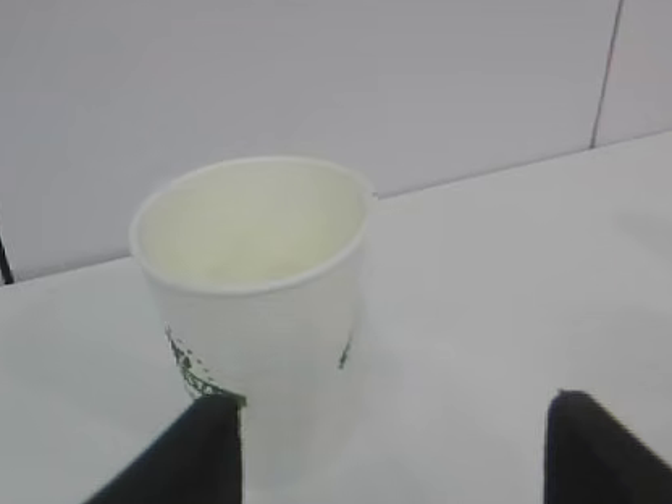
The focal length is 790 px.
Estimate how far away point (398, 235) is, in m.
0.488
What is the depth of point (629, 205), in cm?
52.1
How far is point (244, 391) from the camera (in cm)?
28.7
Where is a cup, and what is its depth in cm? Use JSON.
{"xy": [246, 246], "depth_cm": 33.4}
